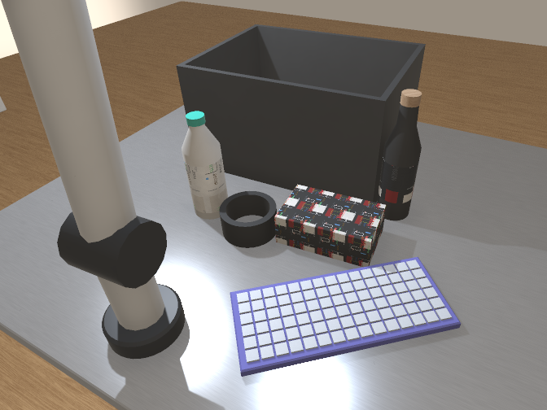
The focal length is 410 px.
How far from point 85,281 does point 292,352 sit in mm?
355

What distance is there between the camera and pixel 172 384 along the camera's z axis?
0.519 metres

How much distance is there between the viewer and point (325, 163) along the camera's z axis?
746 mm

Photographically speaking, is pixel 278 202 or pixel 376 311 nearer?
pixel 376 311

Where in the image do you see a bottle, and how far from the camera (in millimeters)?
(401, 159), 655 millimeters

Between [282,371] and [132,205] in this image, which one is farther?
[282,371]

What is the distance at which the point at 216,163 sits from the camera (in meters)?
0.705

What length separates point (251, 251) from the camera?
0.694 meters

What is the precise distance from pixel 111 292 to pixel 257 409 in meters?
0.222

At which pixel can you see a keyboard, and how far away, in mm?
(336,314), 568 mm

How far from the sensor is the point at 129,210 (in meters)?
0.454

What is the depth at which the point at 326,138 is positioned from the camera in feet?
2.342

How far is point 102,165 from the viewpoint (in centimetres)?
40.8

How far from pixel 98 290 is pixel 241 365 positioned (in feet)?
0.892

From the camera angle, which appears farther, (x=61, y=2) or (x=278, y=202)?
(x=278, y=202)

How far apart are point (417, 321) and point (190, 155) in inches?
16.98

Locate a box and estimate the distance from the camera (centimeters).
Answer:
(330, 224), 64.8 centimeters

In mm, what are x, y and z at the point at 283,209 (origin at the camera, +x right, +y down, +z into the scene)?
(17, 7, 685)

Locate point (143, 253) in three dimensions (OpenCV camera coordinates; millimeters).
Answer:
(-146, 55, 473)

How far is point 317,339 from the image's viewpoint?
539 mm
